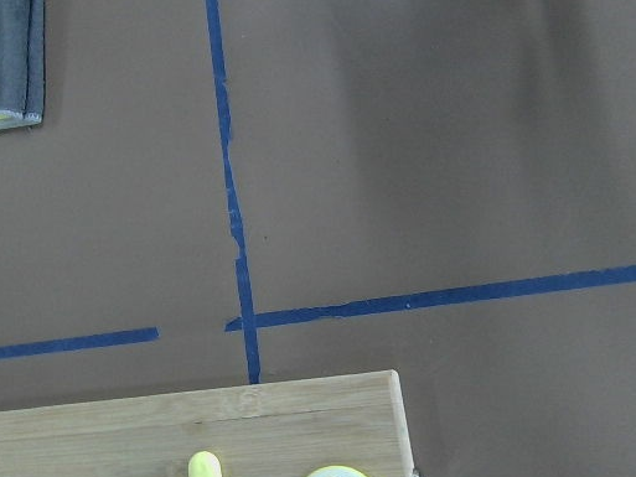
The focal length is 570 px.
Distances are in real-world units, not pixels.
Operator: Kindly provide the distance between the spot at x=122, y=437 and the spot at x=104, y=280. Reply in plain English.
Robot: Measured in 3D, the distance from the spot at x=122, y=437 to the spot at x=104, y=280 is 116 mm.
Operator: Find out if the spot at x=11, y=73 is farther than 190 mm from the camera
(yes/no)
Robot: Yes.
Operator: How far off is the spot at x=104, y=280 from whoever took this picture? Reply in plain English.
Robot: In this image, the depth of the spot at x=104, y=280 is roughly 441 mm.
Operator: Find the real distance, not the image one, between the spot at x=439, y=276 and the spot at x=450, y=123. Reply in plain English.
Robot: Taking depth into account, the spot at x=439, y=276 and the spot at x=450, y=123 are 102 mm apart.
